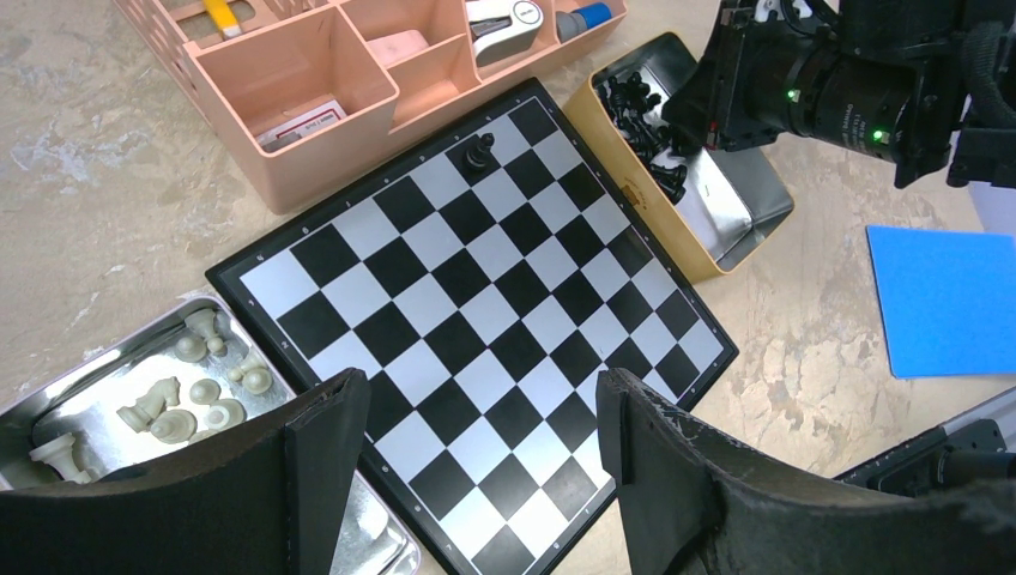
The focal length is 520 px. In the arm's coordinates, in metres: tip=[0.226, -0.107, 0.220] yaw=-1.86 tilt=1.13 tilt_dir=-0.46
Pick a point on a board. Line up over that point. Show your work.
Board: pixel (484, 284)
Going straight down, the gripper lands at: (395, 407)
Gap right in the picture ≈ 0.056 m
Gap up in the picture ≈ 0.085 m
Picture right, in the arm's axes = (cos(yaw), sin(yaw)) = (cos(-1.86), sin(-1.86)) = (-0.285, -0.958)
Picture up, in the arm's axes = (-sin(yaw), cos(yaw)) = (0.958, -0.285)
Move = gap right × picture right + gap up × picture up = 0.056 × (-0.285, -0.958) + 0.085 × (0.958, -0.285) = (0.065, -0.078) m
Goal = tip + move = (0.226, -0.107) + (0.065, -0.078) = (0.291, -0.185) m
Length of the move = √(0.065² + (-0.078)²) = 0.102 m
Already lined up (within 0.02 m)? 0.102 ≥ 0.02, so no
